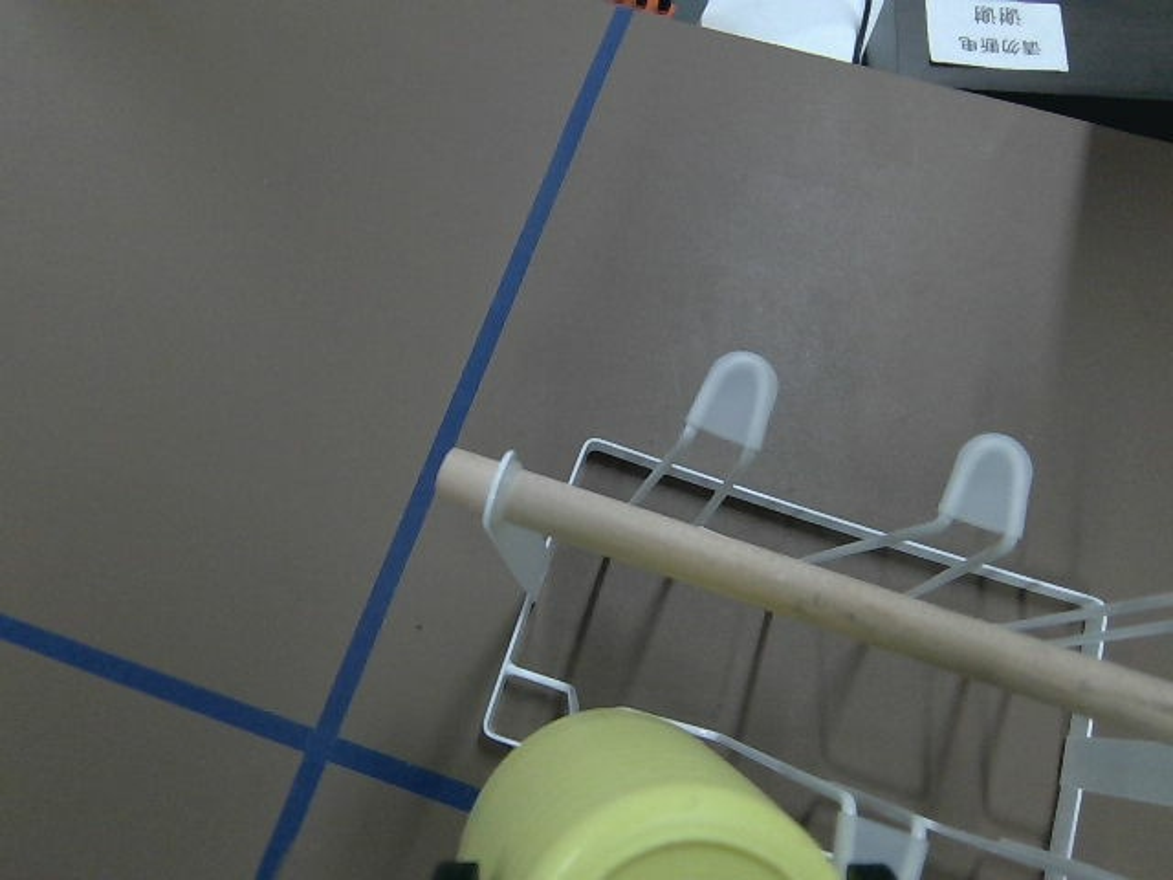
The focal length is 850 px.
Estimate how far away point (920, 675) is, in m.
0.35
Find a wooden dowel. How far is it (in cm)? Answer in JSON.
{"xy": [653, 541], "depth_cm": 19.0}
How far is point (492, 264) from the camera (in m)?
0.41
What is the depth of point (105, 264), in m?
0.42
